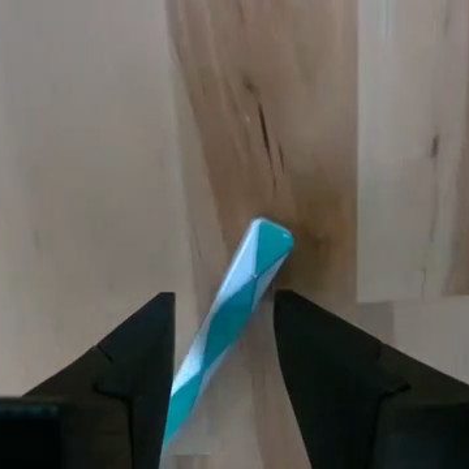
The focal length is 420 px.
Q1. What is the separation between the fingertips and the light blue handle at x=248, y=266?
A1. 0.017 m

